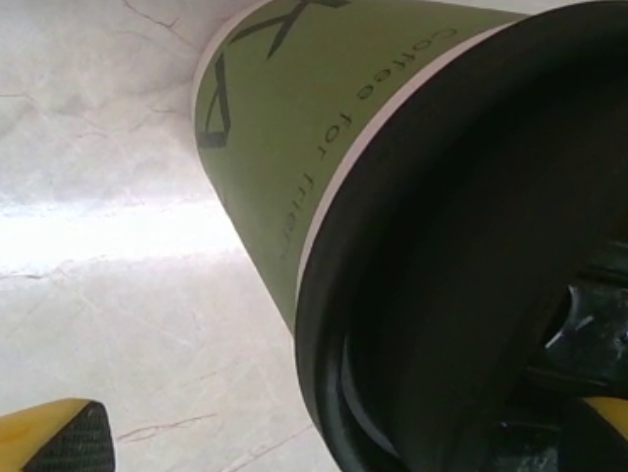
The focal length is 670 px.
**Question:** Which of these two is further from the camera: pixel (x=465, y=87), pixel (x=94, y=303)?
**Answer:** Pixel (x=94, y=303)

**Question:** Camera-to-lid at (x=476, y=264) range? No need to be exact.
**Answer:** 8 centimeters

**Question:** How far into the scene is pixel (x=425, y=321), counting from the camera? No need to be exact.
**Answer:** 8 centimeters

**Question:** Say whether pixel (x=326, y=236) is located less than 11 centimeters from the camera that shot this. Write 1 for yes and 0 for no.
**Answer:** 1

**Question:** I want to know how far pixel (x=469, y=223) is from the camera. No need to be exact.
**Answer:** 8 centimeters

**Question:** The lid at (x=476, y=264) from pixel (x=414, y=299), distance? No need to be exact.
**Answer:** 1 centimeter

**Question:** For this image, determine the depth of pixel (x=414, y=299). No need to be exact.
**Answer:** 8 centimeters

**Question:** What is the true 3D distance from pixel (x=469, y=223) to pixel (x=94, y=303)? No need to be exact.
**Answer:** 14 centimeters

